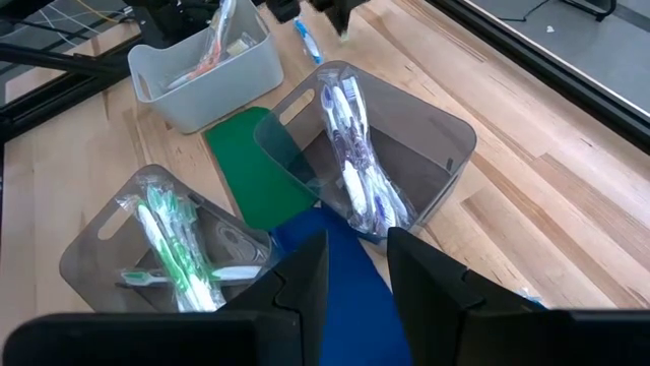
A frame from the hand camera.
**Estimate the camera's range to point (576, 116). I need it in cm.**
37.2 cm

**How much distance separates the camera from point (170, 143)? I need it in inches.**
19.2 in

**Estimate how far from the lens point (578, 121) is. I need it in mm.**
369 mm

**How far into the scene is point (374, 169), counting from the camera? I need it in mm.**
308 mm

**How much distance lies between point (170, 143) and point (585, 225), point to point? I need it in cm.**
52.4 cm

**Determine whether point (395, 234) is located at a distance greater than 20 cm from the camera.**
No

